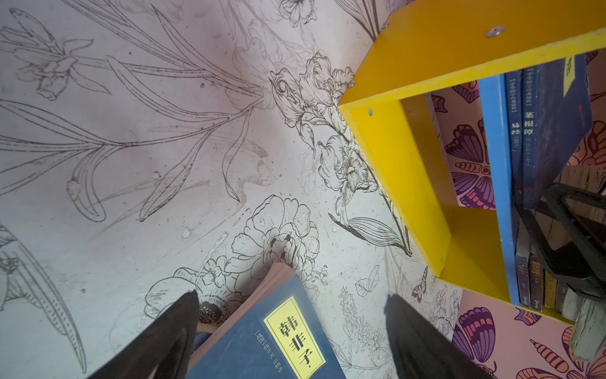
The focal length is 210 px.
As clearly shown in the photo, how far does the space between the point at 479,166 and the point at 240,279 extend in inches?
25.57

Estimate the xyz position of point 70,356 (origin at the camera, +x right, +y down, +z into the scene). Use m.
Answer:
(-0.128, 0.094, 0.124)

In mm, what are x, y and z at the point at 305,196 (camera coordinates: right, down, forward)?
(16, 12, 238)

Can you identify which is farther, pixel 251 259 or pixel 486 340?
pixel 486 340

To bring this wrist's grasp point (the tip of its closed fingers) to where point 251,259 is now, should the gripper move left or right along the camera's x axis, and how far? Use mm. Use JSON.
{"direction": "left", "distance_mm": 36}

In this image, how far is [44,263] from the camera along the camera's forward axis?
0.116 meters

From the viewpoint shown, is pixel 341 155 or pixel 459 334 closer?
pixel 341 155

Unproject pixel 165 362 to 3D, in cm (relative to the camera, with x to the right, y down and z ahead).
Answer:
(-4.5, 6.0, 7.7)

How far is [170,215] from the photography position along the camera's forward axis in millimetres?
154

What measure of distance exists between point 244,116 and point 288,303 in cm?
15.8

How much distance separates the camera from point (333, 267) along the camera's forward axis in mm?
273

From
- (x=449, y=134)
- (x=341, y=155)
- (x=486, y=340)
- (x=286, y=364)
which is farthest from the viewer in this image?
(x=486, y=340)

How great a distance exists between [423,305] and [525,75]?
1.563 ft

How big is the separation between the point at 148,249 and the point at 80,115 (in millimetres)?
85

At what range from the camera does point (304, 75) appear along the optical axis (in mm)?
228

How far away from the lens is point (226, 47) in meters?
0.174

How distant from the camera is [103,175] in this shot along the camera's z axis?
0.425ft

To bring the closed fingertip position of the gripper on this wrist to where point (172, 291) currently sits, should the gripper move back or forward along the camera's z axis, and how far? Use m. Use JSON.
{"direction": "forward", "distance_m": 0.062}

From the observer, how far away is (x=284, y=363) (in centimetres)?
19.4

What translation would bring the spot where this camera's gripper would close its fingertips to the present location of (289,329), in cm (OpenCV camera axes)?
(0.0, 7.0, 9.7)

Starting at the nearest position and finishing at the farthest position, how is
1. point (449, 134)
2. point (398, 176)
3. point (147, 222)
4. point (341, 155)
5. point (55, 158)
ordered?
point (55, 158)
point (147, 222)
point (341, 155)
point (398, 176)
point (449, 134)

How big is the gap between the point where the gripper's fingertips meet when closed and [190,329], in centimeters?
4.1

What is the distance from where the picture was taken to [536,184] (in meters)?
0.230

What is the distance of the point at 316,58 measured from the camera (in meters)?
0.238

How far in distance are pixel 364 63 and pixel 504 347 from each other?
851mm

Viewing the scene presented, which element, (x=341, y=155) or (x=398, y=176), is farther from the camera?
(x=398, y=176)

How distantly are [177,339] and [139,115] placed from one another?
0.127m
